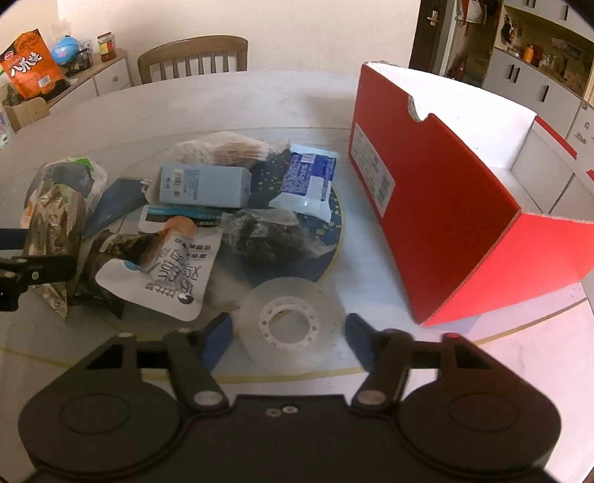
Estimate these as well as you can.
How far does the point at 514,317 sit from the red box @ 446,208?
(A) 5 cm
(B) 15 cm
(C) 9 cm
B
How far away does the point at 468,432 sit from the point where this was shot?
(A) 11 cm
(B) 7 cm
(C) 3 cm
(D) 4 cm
D
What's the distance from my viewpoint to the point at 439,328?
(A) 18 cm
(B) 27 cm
A
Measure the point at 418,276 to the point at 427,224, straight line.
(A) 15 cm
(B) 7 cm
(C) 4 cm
C
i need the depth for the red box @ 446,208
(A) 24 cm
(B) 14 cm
B
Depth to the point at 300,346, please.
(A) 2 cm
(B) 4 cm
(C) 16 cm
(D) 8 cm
C
